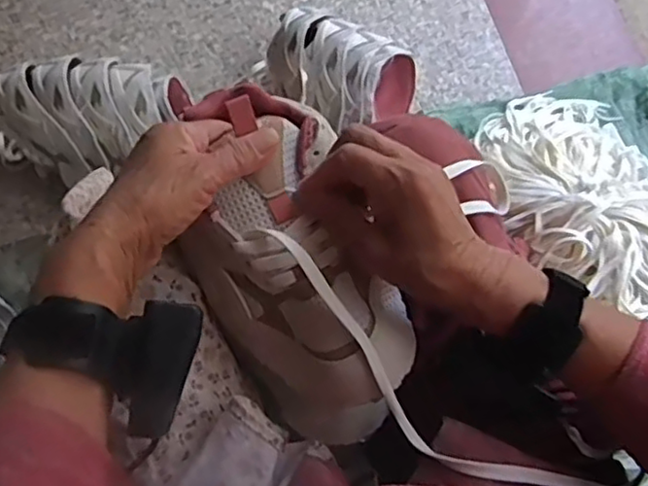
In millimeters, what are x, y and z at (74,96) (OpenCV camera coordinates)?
(-327, -192, 845)

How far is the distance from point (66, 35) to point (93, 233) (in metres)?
0.803

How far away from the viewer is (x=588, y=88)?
105.7 centimetres

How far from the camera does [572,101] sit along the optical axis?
1036 mm

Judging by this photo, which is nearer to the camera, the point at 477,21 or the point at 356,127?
the point at 356,127

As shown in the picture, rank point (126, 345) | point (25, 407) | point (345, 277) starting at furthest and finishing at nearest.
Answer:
point (345, 277)
point (126, 345)
point (25, 407)

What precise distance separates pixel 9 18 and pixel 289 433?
0.884 metres

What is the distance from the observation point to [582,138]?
969mm

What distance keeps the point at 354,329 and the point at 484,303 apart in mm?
78

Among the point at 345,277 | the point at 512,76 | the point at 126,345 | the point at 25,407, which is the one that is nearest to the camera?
the point at 25,407

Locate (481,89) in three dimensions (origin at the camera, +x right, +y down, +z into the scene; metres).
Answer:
(0.247, -0.241, 1.051)

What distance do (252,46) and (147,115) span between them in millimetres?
269

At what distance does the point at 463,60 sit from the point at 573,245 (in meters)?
0.391

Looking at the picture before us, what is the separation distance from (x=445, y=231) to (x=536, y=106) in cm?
71.7

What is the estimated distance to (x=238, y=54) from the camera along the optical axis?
3.379 feet

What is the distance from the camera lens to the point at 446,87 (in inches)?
41.38

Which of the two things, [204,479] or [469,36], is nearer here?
[204,479]

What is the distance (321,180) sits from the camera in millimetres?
410

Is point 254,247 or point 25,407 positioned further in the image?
point 254,247

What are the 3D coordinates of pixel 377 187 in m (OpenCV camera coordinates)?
(0.031, -0.033, 0.385)

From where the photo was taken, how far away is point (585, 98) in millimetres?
1060

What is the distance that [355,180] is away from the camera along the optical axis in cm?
39.6

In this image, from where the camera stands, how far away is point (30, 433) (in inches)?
11.48
